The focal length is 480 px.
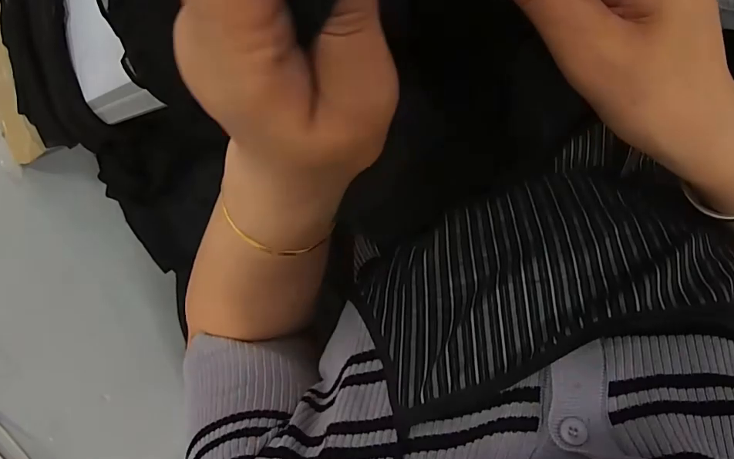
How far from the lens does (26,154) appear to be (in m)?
0.55

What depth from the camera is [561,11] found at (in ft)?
0.43

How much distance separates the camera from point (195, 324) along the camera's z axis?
1.006ft

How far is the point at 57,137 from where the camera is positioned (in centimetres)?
49.0

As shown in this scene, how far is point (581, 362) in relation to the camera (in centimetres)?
17.9

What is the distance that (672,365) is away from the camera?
0.17 m
